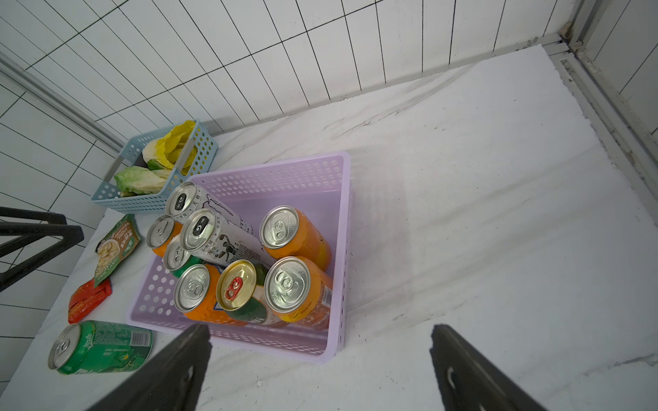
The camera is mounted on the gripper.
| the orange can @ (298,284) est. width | 7 cm |
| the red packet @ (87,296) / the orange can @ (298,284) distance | 59 cm |
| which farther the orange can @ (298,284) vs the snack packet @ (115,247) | the snack packet |
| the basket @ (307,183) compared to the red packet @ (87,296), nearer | the basket |
